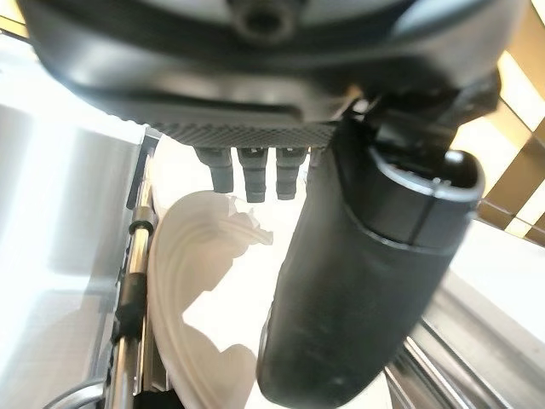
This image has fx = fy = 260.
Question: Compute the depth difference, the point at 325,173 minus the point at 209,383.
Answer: -53 mm

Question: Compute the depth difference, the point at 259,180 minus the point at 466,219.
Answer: 95 mm

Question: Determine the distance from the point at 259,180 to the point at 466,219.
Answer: 107 mm

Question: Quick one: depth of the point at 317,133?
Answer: 70 mm

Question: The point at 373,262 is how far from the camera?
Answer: 50 mm

